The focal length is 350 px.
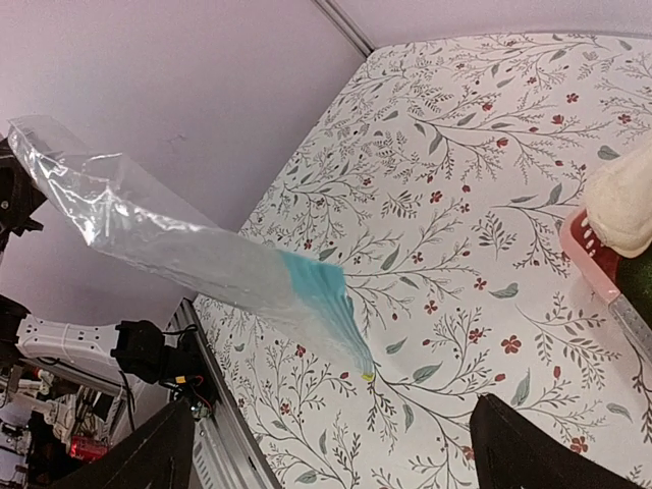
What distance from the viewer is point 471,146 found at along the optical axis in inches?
15.41

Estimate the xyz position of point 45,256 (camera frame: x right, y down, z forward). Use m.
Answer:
(-0.567, 0.027, 0.539)

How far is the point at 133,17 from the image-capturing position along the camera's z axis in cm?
49.3

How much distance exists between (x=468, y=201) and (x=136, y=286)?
0.66m

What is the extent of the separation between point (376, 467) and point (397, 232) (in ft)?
0.85

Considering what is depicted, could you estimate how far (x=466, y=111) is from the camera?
0.42 meters

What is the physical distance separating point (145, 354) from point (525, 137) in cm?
59.2

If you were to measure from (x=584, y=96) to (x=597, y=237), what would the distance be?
238 mm

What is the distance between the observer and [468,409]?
255mm

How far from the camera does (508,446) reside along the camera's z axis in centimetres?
6.9

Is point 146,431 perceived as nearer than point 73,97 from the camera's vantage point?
Yes

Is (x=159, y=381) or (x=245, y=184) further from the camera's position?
(x=245, y=184)

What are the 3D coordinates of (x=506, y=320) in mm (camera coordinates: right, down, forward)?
(157, 68, 271)

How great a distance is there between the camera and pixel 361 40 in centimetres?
73.1

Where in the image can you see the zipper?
(321, 290)

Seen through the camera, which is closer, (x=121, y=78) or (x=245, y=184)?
(x=121, y=78)

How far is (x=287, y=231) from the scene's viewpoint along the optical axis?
573 millimetres

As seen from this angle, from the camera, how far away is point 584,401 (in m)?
0.19
